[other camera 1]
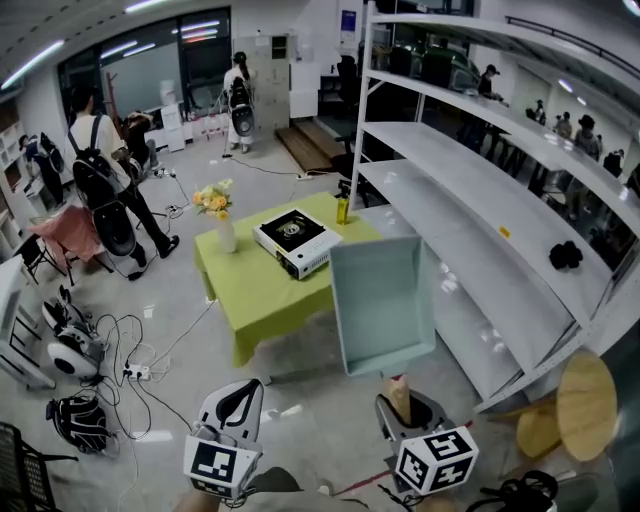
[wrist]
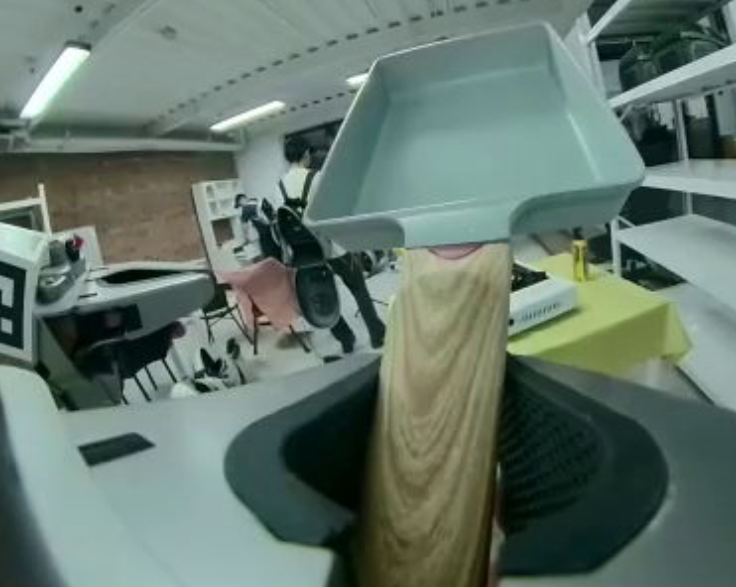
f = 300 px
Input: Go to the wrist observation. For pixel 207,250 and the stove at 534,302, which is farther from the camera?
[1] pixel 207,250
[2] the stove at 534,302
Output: 1
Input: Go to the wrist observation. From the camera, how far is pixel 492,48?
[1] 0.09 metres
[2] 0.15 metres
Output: 2
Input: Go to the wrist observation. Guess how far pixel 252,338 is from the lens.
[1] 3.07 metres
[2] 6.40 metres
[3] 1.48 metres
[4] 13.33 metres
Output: 1
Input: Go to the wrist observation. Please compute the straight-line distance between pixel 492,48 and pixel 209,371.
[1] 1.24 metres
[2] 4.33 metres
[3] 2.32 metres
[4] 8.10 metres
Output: 3
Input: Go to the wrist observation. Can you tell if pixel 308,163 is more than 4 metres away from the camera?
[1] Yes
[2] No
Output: 2
